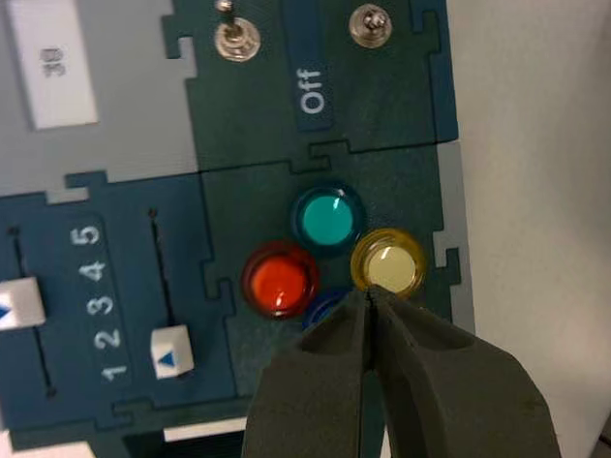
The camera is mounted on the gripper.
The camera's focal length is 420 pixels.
If I drew a straight line from the yellow button at x=388, y=263 to pixel x=163, y=397, how long would it be in centimetres? Don't guess: give 'skip' if it isn't shown.
Answer: Roughly 11.4 cm in a straight line.
Is pixel x=88, y=274 at less than 9 cm from the camera?
Answer: no
